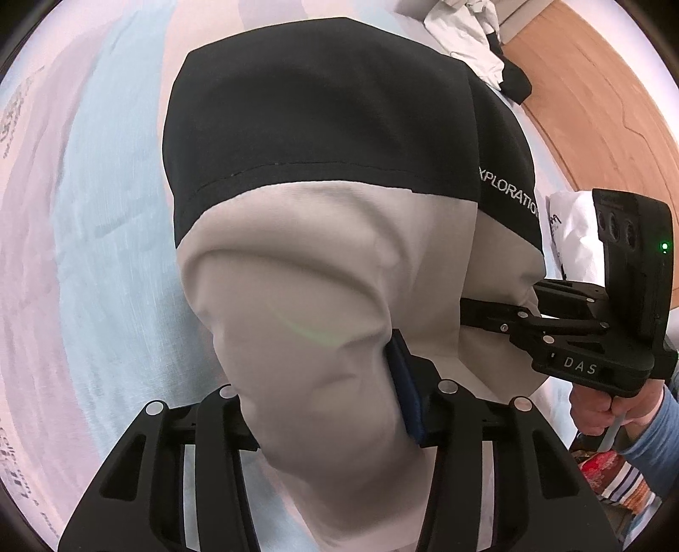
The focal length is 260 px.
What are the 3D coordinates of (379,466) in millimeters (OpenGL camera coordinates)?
(14, -64, -70)

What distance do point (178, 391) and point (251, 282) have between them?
0.444 feet

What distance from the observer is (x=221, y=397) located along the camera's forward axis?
0.238 ft

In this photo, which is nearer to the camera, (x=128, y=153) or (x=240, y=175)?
(x=240, y=175)

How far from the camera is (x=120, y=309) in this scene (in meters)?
0.137

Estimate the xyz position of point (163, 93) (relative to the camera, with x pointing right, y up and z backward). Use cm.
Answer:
(-22.8, 23.6, -21.8)

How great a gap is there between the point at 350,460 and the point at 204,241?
8.1cm

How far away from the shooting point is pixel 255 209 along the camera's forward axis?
0.217 ft

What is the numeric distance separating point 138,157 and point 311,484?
29.1 cm

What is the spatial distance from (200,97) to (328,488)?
0.475 ft

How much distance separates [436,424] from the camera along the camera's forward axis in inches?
2.61

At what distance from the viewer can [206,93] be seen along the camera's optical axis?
67 millimetres

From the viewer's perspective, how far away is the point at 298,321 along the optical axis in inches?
2.82

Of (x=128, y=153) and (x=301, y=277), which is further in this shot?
(x=128, y=153)

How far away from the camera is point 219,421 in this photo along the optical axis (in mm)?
62

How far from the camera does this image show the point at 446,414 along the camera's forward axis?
0.069 m

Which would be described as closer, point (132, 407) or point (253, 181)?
point (253, 181)

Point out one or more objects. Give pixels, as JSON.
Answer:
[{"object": "pale pink-and-blue striped bed sheet", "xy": [98, 255]}]
